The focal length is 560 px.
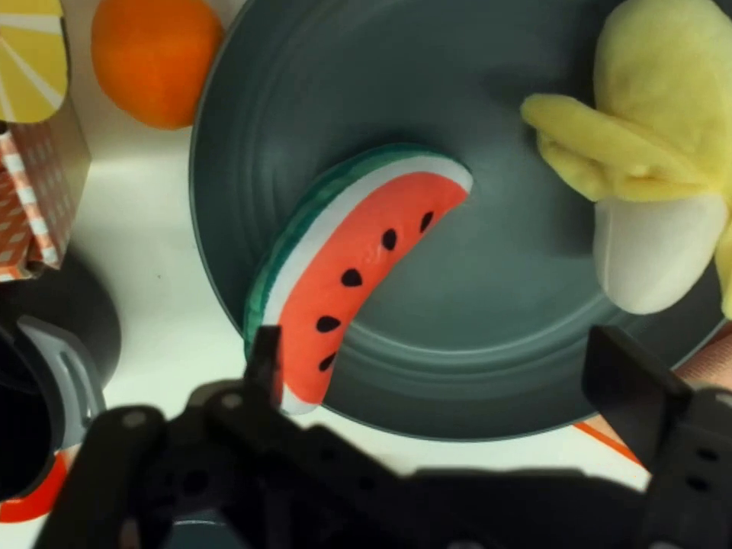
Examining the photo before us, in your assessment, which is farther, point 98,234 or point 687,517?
point 98,234

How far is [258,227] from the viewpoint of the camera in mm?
268

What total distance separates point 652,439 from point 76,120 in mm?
257

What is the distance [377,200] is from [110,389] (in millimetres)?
205

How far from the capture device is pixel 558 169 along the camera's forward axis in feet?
0.82

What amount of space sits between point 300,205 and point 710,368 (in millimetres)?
240

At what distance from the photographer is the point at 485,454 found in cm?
35.0

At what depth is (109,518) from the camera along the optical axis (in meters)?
0.08

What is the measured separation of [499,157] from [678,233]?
83mm

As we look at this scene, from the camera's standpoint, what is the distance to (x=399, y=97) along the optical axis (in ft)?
0.83

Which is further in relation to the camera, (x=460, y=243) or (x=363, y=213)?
(x=460, y=243)

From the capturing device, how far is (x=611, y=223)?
240 millimetres

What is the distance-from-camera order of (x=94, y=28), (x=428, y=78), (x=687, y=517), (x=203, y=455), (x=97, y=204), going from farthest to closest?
(x=97, y=204)
(x=428, y=78)
(x=94, y=28)
(x=203, y=455)
(x=687, y=517)

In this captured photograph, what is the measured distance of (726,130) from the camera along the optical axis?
211 mm

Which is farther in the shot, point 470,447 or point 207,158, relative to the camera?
point 470,447

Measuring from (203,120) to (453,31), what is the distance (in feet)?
0.37

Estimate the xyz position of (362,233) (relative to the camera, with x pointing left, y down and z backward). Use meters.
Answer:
(0.002, -0.017, -0.227)

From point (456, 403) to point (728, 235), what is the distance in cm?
14.8

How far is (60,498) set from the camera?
0.09m

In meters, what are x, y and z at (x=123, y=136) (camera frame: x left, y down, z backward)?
(0.116, -0.066, -0.259)

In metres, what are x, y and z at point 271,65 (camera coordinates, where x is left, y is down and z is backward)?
(0.040, -0.089, -0.236)

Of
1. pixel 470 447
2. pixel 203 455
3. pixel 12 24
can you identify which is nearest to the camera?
pixel 203 455

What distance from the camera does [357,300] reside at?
0.24 metres
